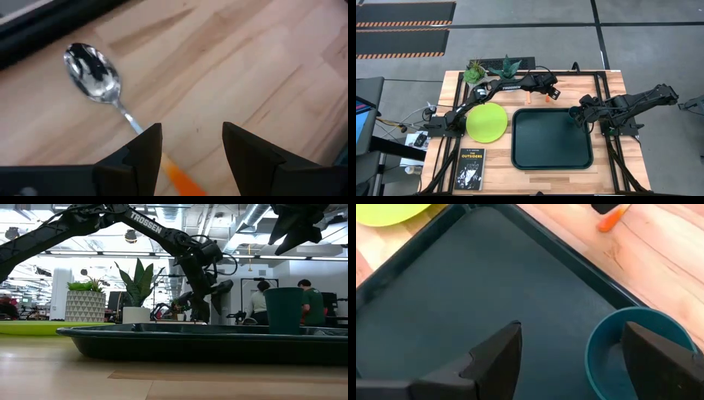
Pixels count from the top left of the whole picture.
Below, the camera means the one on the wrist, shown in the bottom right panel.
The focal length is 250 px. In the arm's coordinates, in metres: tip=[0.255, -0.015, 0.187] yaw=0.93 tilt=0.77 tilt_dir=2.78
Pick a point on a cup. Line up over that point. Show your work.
Cup: at (608, 358)
Going straight down, the gripper lands at: (598, 362)
Error right in the image ≈ 0.008 m
Error up in the image ≈ 0.009 m
Image right, in the arm's axes = (cos(yaw), sin(yaw)) = (cos(0.93), sin(0.93)) = (0.598, 0.802)
Image up, in the arm's axes = (-sin(yaw), cos(yaw)) = (-0.802, 0.598)
Move = error right * image right + error up * image up = 0.008 * (0.598, 0.802) + 0.009 * (-0.802, 0.598) = (-0.002, 0.012) m
Goal = tip + move = (0.255, -0.015) + (-0.002, 0.012) = (0.253, -0.003) m
Length of the move = sqrt((-0.002)^2 + 0.012^2) = 0.012 m
Lined up already (within 0.02 m)? 0.012 < 0.02, so yes
